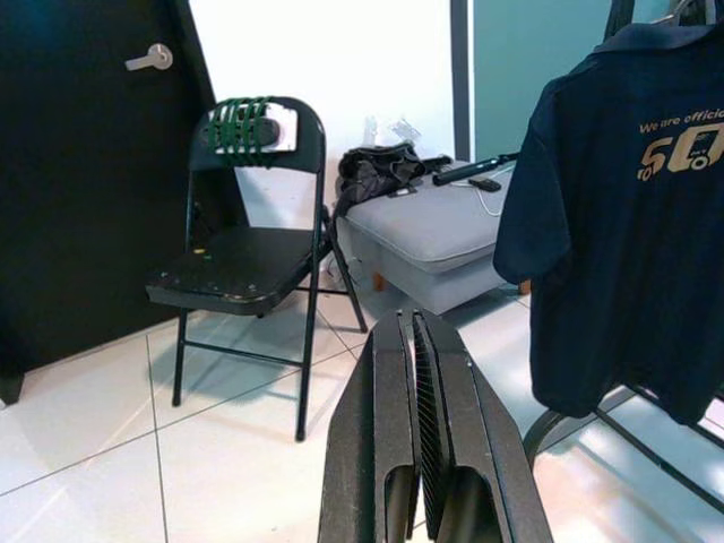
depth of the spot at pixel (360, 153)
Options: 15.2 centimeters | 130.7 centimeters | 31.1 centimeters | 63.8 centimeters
130.7 centimeters

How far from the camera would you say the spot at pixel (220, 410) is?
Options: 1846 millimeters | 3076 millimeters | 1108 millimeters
1108 millimeters

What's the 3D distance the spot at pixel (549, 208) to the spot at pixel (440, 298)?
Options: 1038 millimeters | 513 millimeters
513 millimeters

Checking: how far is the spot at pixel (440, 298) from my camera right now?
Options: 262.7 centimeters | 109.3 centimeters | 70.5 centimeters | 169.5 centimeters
109.3 centimeters

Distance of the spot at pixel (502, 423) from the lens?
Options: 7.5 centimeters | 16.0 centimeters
7.5 centimeters

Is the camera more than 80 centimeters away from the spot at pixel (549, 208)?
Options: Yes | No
No

